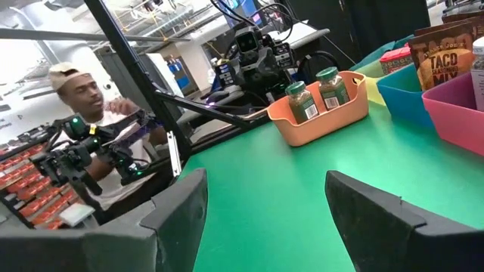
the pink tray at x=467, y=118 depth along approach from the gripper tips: 6.7 inches
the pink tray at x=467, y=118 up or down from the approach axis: down
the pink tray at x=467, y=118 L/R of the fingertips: right
